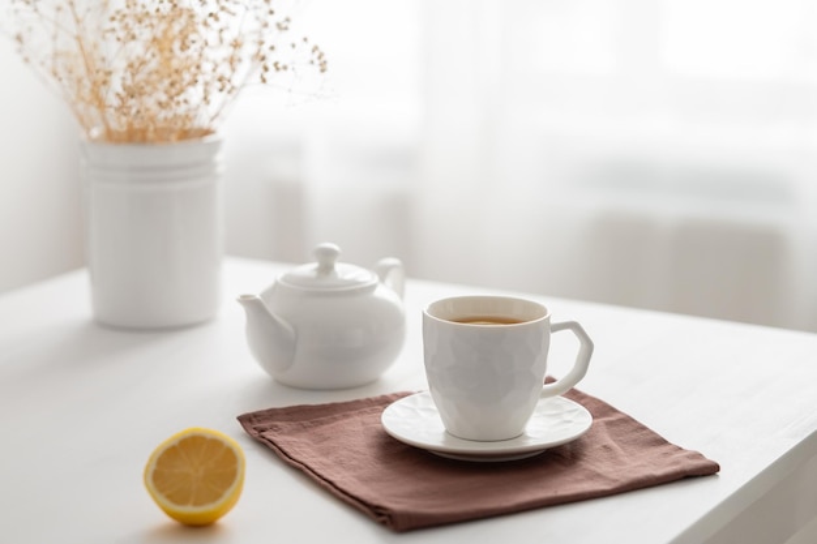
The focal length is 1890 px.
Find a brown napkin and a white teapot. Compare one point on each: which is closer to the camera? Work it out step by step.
Brown napkin: at (462, 484), depth ≈ 128.7 cm
White teapot: at (328, 322), depth ≈ 148.8 cm
Depths: 128.7 < 148.8
Closer to the camera: brown napkin
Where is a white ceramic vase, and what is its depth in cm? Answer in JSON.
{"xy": [153, 231], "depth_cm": 166.8}
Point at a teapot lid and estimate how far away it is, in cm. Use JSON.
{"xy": [328, 273], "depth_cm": 152.2}
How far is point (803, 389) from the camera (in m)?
1.51
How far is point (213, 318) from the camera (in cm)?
171.8
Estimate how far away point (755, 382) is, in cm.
151.9
